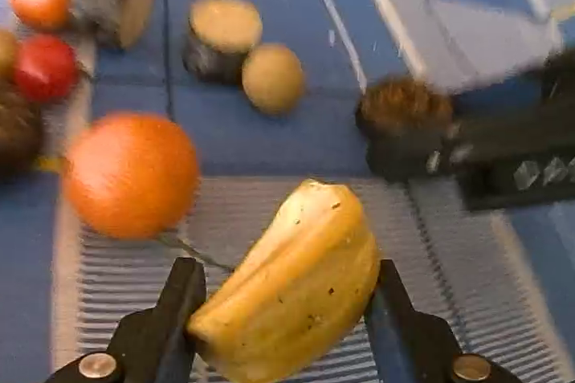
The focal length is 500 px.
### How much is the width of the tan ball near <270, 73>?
0.027 m

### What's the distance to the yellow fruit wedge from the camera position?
0.095 m

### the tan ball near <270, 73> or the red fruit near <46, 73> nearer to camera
the red fruit

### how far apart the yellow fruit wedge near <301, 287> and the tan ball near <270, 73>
0.115 m

